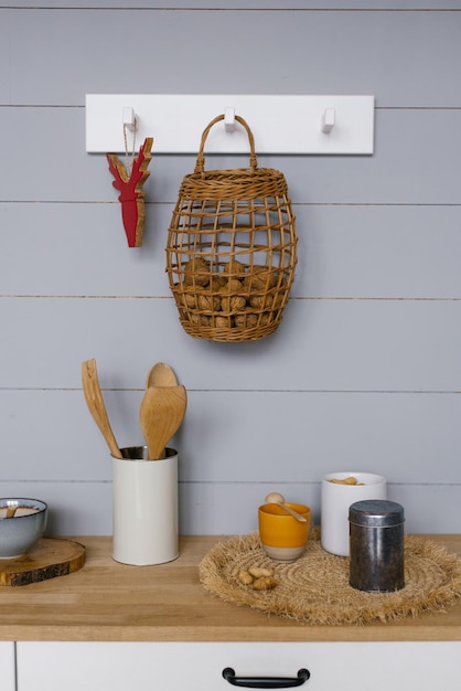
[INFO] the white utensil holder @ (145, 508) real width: 0.09m
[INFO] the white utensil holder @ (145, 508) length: 0.18m
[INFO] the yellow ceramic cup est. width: 0.08m
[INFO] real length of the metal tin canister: 0.13m
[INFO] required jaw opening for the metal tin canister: 0.07m
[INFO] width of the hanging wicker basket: 0.19m
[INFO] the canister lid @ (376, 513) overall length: 0.08m
